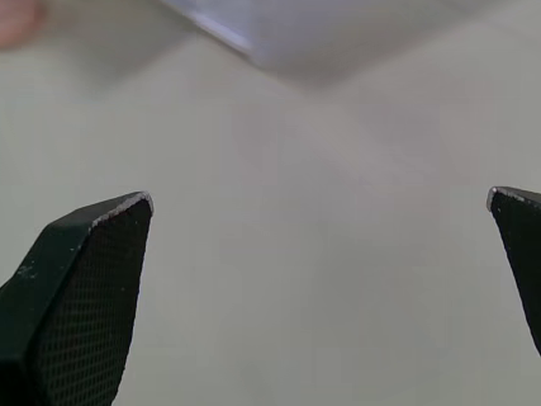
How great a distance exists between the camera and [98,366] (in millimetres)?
74

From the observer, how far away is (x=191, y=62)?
1.004 feet

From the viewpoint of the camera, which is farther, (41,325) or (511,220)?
(511,220)

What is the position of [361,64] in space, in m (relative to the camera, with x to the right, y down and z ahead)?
(0.055, -0.083, 0.293)

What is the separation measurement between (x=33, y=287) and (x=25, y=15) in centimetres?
32.8

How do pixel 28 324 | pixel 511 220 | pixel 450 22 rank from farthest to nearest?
pixel 450 22 → pixel 511 220 → pixel 28 324

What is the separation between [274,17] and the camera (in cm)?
28.1

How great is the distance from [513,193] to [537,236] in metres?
0.013

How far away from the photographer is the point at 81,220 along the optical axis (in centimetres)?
7.6

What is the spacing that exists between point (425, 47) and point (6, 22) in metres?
0.274

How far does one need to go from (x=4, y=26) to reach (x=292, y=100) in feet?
0.664

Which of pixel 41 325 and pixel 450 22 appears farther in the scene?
pixel 450 22

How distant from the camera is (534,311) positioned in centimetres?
8.8

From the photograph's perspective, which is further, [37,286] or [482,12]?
[482,12]

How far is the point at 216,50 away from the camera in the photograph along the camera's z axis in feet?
1.017

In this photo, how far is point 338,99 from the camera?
28.0 centimetres

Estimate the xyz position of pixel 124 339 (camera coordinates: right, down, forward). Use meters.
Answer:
(-0.024, 0.023, 0.086)

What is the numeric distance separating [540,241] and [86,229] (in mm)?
73

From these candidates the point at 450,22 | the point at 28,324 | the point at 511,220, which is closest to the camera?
the point at 28,324

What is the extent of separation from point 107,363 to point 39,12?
13.18 inches

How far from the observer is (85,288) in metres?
0.070

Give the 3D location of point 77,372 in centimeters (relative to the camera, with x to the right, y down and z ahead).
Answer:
(-2.5, 2.2, 6.7)

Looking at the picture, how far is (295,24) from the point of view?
299mm
